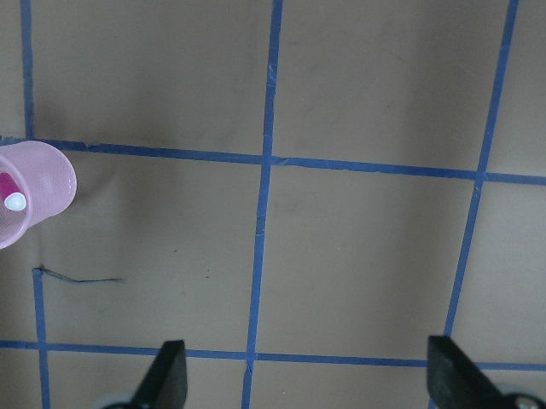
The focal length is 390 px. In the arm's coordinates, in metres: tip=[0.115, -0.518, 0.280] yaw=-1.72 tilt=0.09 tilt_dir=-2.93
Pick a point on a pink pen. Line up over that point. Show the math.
Pink pen: at (14, 199)
Spot straight below the gripper: (278, 213)
Offset right in the image ≈ -0.210 m
Offset up in the image ≈ 0.040 m
Image right, in the arm's axes = (cos(yaw), sin(yaw)) = (cos(-1.72), sin(-1.72)) = (-0.149, -0.989)
Image up, in the arm's axes = (-sin(yaw), cos(yaw)) = (0.989, -0.149)
Move = offset right × image right + offset up × image up = -0.210 × (-0.149, -0.989) + 0.040 × (0.989, -0.149) = (0.071, 0.202) m
Goal = tip + move = (0.115, -0.518) + (0.071, 0.202) = (0.186, -0.316) m
Length of the move = √(0.071² + 0.202²) = 0.214 m
Lined up before the move (within 0.02 m)? 0.214 ≥ 0.02, so no
